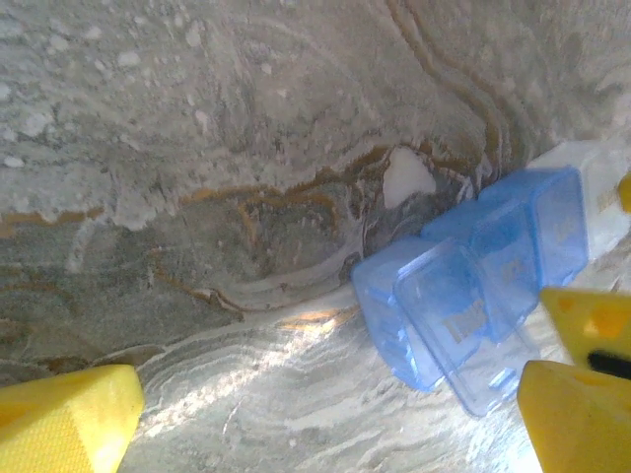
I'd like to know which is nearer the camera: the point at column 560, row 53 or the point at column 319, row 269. the point at column 319, row 269
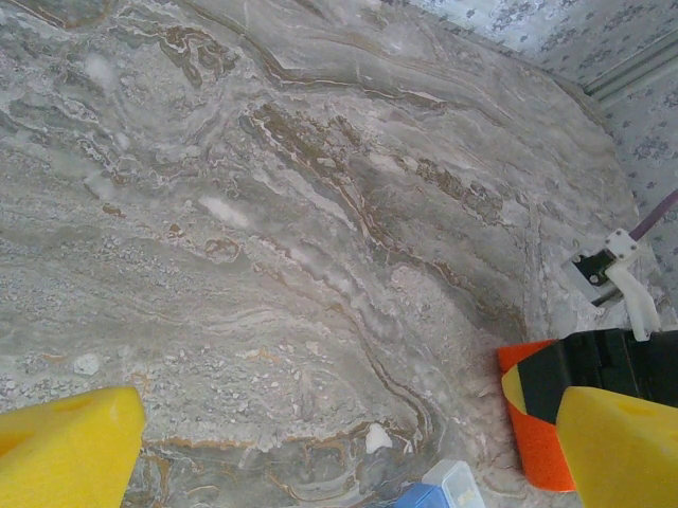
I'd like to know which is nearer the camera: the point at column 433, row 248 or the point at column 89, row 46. the point at column 89, row 46
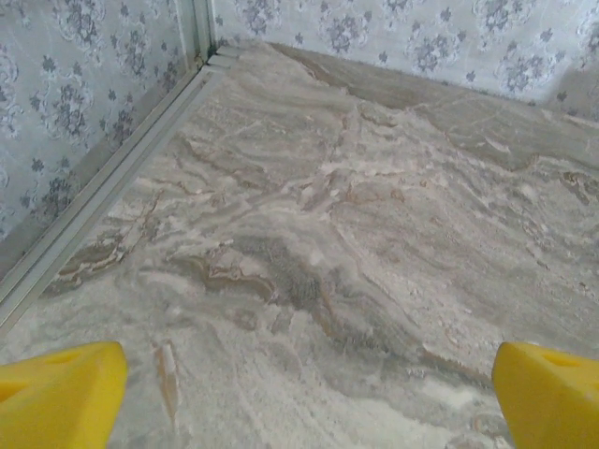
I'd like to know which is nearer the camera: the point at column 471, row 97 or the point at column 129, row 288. the point at column 129, row 288
